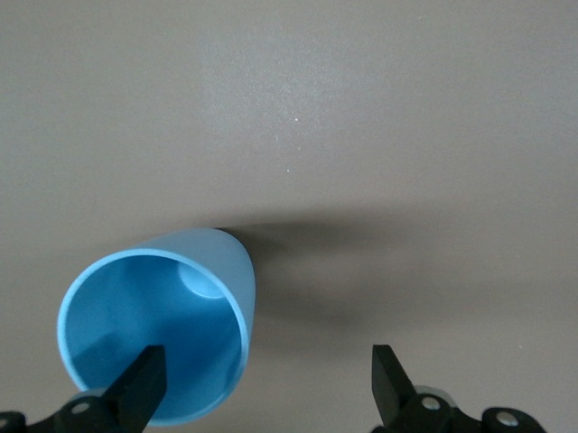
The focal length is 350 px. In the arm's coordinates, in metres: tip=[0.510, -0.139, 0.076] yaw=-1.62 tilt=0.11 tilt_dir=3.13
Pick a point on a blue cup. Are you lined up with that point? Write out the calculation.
Blue cup: at (177, 290)
Where the gripper would land: (276, 285)
Offset right in the image ≈ -0.068 m
Offset up in the image ≈ 0.000 m
Image right, in the arm's axes = (cos(yaw), sin(yaw)) = (cos(-1.62), sin(-1.62)) = (-0.049, -0.999)
Image up, in the arm's axes = (-sin(yaw), cos(yaw)) = (0.999, -0.049)
Move = offset right · image right + offset up · image up = -0.068 · (-0.049, -0.999) + 0.000 · (0.999, -0.049) = (0.003, 0.068) m
Goal = tip + move = (0.510, -0.139) + (0.003, 0.068) = (0.513, -0.071) m
Distance to move = √(0.003² + 0.068²) = 0.068 m
Lined up (within 0.02 m)? 0.068 ≥ 0.02, so no
